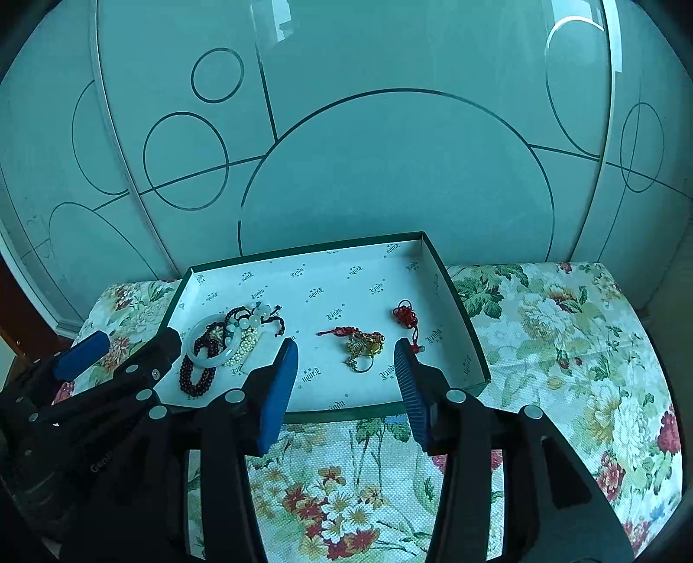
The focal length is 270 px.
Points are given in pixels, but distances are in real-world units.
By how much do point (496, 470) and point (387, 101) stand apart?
0.363 meters

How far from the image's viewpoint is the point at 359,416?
0.644 feet

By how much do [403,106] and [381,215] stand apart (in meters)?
0.143

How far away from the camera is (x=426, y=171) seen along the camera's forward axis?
0.954 ft

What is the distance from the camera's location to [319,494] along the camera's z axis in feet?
0.513

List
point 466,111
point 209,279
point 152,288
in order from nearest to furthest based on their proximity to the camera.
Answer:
point 466,111 < point 209,279 < point 152,288

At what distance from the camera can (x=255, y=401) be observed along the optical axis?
76 mm

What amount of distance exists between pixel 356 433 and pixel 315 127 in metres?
0.307

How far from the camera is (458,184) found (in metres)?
0.297

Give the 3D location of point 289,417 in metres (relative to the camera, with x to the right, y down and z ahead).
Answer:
(-0.045, 0.109, 0.187)

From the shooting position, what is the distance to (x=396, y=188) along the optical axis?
308mm

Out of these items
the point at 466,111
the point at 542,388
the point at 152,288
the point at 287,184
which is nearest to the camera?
the point at 542,388

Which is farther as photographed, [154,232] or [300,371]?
[154,232]

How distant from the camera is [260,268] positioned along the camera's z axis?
13.70 inches

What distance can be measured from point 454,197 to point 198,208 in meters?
0.355

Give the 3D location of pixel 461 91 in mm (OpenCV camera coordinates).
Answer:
(125, -206, 219)

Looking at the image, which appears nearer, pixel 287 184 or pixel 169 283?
pixel 287 184

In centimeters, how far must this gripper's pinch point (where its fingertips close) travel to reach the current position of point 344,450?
11.6

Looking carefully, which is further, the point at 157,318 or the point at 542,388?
the point at 157,318

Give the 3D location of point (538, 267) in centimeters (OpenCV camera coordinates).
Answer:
(27.1, -1.7, 30.7)

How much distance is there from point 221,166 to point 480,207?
13.48 inches

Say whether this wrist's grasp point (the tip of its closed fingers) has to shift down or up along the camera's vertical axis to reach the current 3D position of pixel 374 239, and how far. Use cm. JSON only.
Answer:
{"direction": "up", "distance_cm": 8.7}

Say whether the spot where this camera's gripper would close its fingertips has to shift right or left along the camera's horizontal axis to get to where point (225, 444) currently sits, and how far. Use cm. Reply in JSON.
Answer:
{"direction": "left", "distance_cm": 3.3}

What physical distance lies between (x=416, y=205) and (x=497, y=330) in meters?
0.181

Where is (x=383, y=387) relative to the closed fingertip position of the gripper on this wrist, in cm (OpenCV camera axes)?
(3.2, 5.9, 9.3)

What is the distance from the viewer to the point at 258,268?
1.141 ft

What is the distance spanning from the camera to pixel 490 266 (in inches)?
12.60
